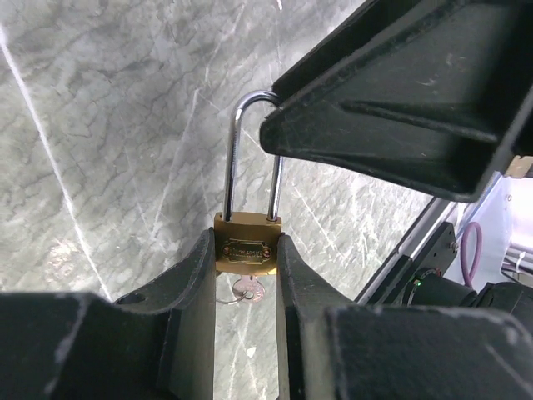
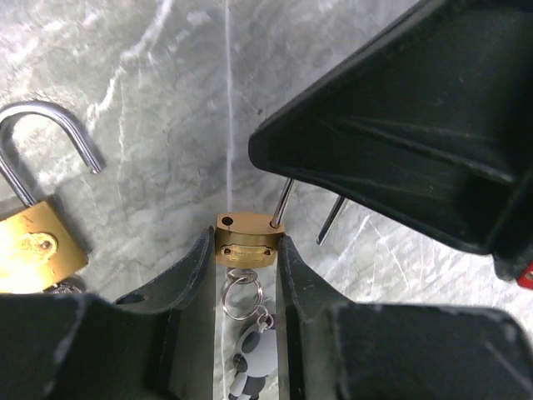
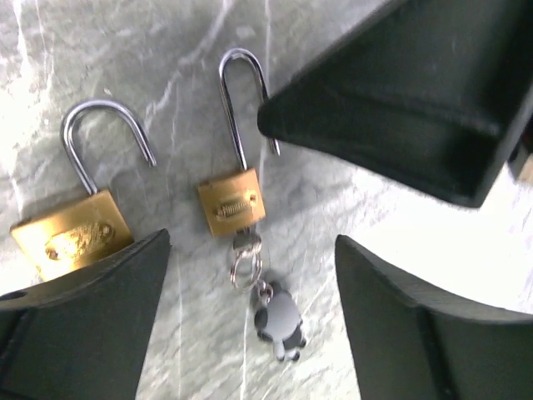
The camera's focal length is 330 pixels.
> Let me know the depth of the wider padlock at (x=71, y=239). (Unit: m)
0.128
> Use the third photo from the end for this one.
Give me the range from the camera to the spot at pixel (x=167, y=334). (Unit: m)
0.056
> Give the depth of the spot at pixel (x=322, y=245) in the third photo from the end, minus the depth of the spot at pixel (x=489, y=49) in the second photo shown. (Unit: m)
0.224
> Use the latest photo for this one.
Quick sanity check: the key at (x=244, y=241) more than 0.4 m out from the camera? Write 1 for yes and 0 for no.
0
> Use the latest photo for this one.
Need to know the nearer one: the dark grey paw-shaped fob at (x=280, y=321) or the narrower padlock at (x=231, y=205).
narrower padlock
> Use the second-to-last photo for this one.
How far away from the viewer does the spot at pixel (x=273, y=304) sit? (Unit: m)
0.185
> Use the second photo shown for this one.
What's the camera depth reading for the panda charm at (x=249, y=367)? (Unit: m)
0.175
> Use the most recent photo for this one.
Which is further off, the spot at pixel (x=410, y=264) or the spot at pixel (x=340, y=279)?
spot at pixel (x=410, y=264)
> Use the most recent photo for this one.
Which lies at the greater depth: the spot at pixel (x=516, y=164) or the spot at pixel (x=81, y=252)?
spot at pixel (x=81, y=252)
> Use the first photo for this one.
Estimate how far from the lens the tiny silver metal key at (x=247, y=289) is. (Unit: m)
0.251
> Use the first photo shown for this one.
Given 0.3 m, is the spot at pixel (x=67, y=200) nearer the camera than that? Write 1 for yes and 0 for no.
1
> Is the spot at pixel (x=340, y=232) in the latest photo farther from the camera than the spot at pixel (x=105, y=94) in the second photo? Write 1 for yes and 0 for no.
1
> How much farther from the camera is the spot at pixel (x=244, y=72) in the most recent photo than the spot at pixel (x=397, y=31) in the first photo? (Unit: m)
0.061
